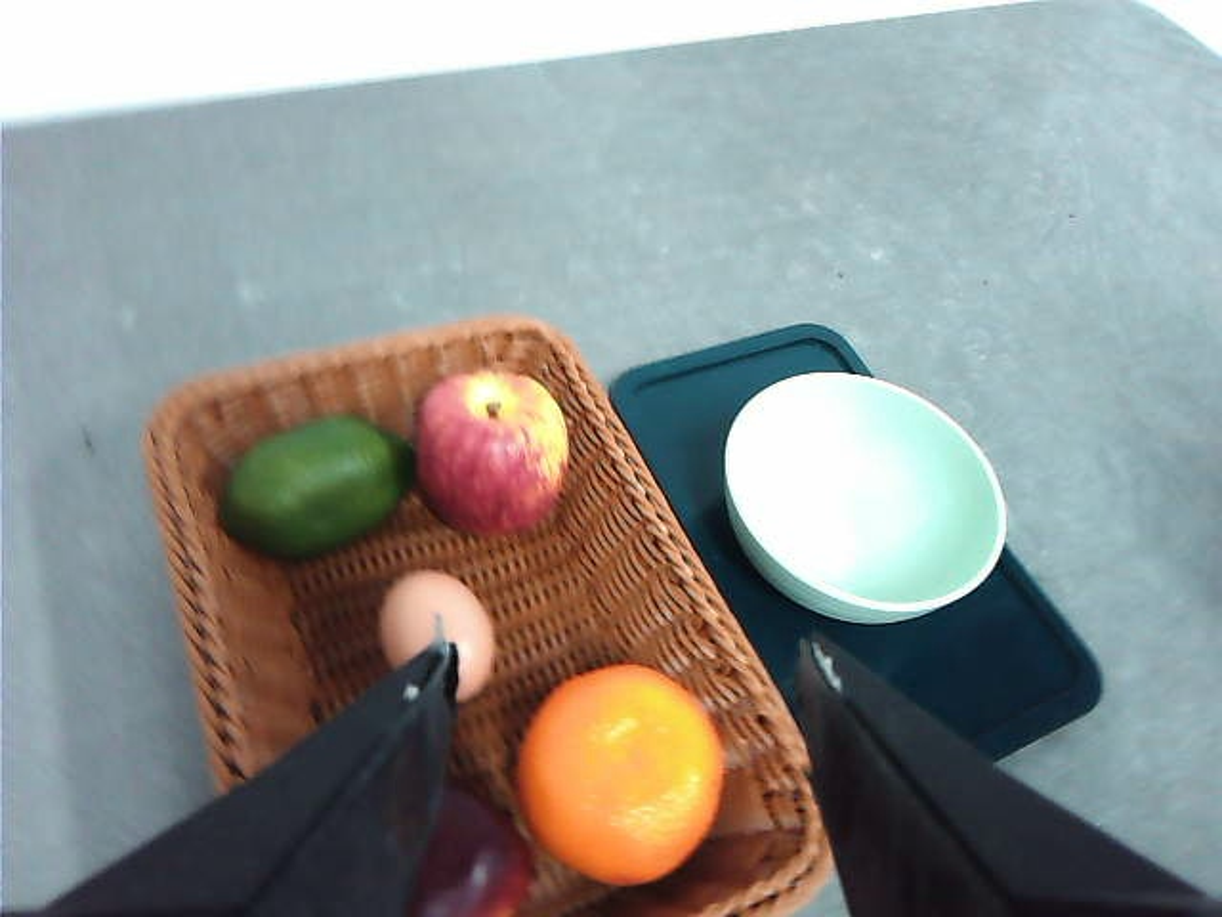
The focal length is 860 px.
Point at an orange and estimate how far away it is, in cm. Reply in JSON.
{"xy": [621, 763], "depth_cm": 31.4}
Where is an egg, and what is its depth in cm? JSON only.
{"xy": [422, 597], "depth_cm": 36.4}
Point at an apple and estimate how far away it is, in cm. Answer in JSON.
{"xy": [489, 428], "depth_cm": 37.9}
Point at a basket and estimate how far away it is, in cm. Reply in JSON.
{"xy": [600, 587], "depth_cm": 41.6}
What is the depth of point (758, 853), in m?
0.322
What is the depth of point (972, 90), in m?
0.802
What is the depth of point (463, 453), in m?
0.377
